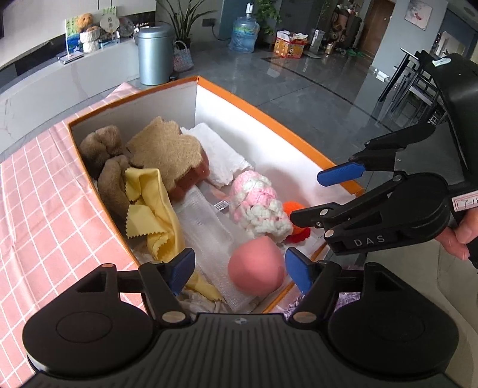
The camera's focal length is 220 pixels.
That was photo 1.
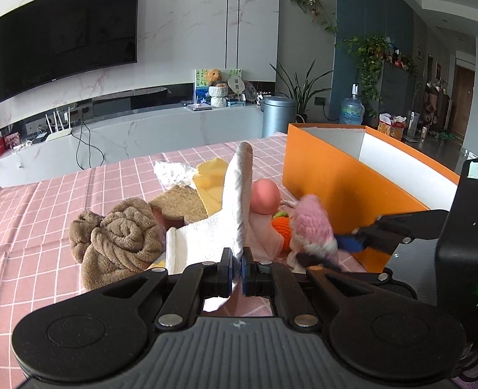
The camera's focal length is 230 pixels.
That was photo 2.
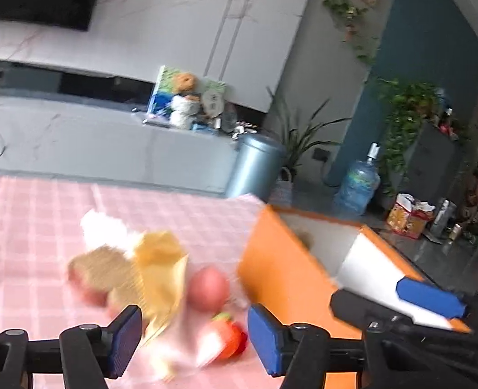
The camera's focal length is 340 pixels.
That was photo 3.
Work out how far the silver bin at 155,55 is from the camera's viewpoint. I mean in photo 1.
Roughly 1.12 m from the viewpoint.
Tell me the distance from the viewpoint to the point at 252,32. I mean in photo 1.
1.78 m, roughly.
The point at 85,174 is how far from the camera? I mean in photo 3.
Maybe 1.50 m.
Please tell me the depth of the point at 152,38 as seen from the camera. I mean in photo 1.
I'd say 1.01 m.
